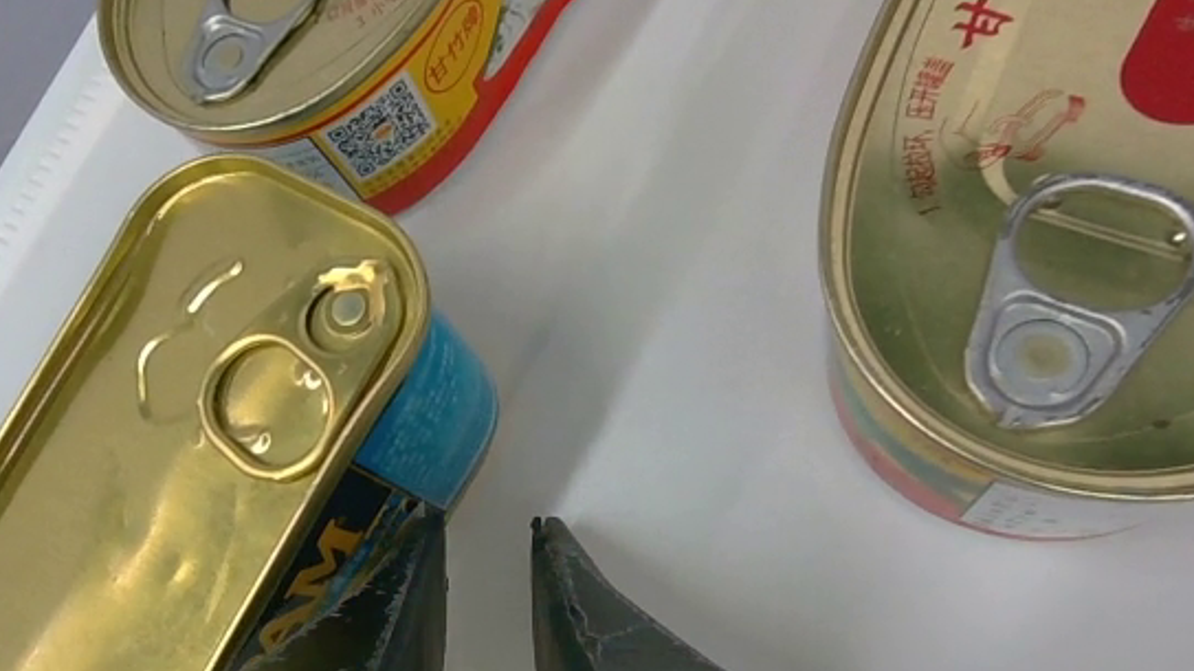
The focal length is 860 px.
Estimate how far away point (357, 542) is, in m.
0.126
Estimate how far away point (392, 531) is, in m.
0.133
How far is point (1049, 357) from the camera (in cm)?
9.8
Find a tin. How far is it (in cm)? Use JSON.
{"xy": [348, 49], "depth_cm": 14.1}
